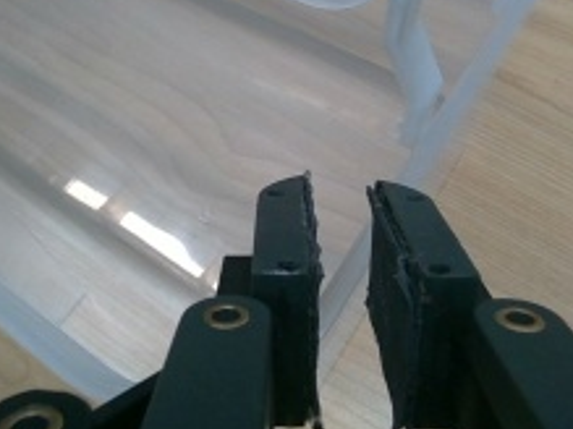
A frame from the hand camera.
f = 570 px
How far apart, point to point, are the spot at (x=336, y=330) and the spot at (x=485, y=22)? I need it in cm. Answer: Around 17.7 centimetres, point to point.
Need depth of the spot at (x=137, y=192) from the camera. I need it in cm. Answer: The depth is 24.0 centimetres.
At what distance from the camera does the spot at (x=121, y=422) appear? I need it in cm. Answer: The camera is 6.6 centimetres from the spot at (x=121, y=422).
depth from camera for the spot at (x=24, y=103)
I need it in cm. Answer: That's 26.7 centimetres.
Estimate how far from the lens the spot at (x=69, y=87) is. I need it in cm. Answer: Approximately 27.1 centimetres.
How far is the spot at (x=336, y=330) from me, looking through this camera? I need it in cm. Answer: It's about 20.7 centimetres away.
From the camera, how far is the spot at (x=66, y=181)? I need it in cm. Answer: I'd estimate 24.4 centimetres.
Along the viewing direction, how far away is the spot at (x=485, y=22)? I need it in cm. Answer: Somewhere near 28.0 centimetres.
